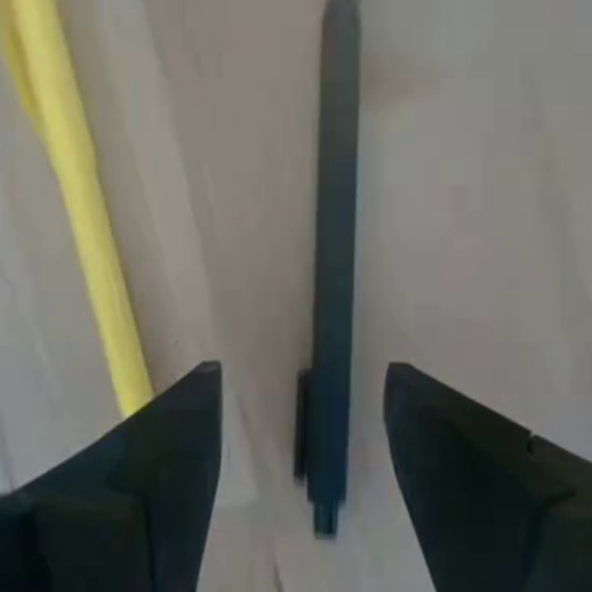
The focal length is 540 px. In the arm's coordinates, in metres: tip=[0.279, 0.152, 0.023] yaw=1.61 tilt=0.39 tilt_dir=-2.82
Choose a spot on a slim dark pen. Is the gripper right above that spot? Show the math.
Slim dark pen: pixel (334, 247)
Where the gripper would land: (309, 368)
Gap right in the picture ≈ 0.007 m
Gap up in the picture ≈ 0.032 m
Picture right, in the arm's axes = (cos(yaw), sin(yaw)) = (cos(1.61), sin(1.61)) = (-0.039, 0.999)
Picture up, in the arm's axes = (-sin(yaw), cos(yaw)) = (-0.999, -0.039)
Move = gap right × picture right + gap up × picture up = 0.007 × (-0.039, 0.999) + 0.032 × (-0.999, -0.039) = (-0.032, 0.006) m
Goal = tip + move = (0.279, 0.152) + (-0.032, 0.006) = (0.247, 0.158) m
Length of the move = √((-0.032)² + 0.006²) = 0.033 m
Lined up (within 0.02 m)? 0.033 ≥ 0.02, so no
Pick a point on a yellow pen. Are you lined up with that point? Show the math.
Yellow pen: pixel (78, 199)
Where the gripper would land: (309, 368)
Gap right in the picture ≈ -0.060 m
Gap up in the picture ≈ 0.044 m
Picture right, in the arm's axes = (cos(yaw), sin(yaw)) = (cos(1.61), sin(1.61)) = (-0.039, 0.999)
Picture up, in the arm's axes = (-sin(yaw), cos(yaw)) = (-0.999, -0.039)
Move = gap right × picture right + gap up × picture up = -0.060 × (-0.039, 0.999) + 0.044 × (-0.999, -0.039) = (-0.042, -0.062) m
Goal = tip + move = (0.279, 0.152) + (-0.042, -0.062) = (0.237, 0.090) m
Length of the move = √((-0.042)² + (-0.062)²) = 0.075 m
Lined up (within 0.02 m)? 0.075 ≥ 0.02, so no
